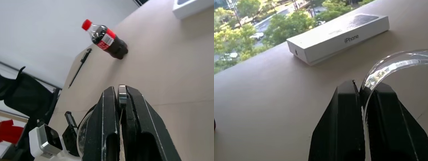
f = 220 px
further back: point <315, 130> or point <400, 31>: Point <400, 31>
camera-to-point <348, 43> distance: 0.364 m
camera-to-point <270, 52> distance: 0.483 m
closer one (point <371, 25>, point <381, 86>): Point <381, 86>
point <358, 41> distance from viewpoint: 0.371 m
